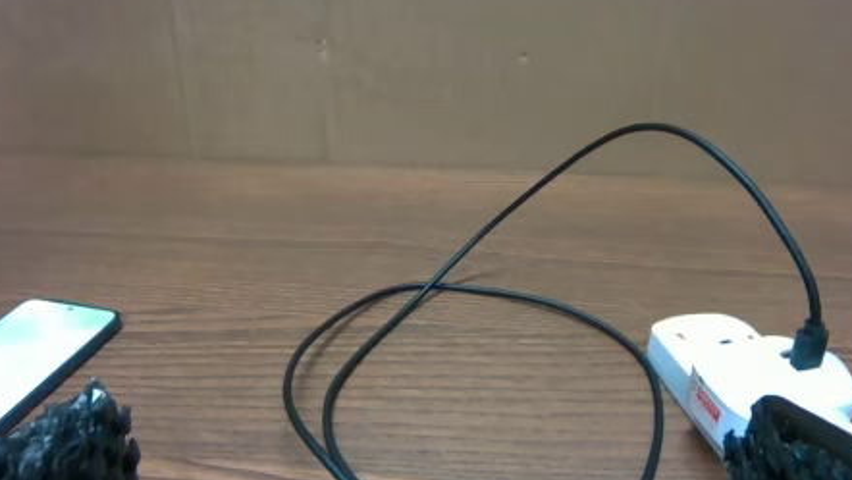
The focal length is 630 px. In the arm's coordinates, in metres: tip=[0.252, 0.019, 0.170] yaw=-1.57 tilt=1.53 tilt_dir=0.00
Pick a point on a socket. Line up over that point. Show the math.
Socket: pixel (739, 373)
Going straight down, the gripper lands: below the picture
Error right in the picture ≈ 0.140 m
Error up in the picture ≈ 0.158 m
Picture right, in the arm's axes = (cos(yaw), sin(yaw)) = (cos(-1.57), sin(-1.57)) = (0.001, -1.000)
Picture up, in the arm's axes = (-sin(yaw), cos(yaw)) = (1.000, 0.001)
Move = error right × picture right + error up × picture up = 0.140 × (0.001, -1.000) + 0.158 × (1.000, 0.001) = (0.158, -0.140) m
New position = tip + move = (0.252, 0.019) + (0.158, -0.140) = (0.410, -0.121) m
Length of the move = √(0.158² + (-0.140)²) = 0.211 m
Lined up before the move (within 0.02 m)? 0.211 ≥ 0.02, so no
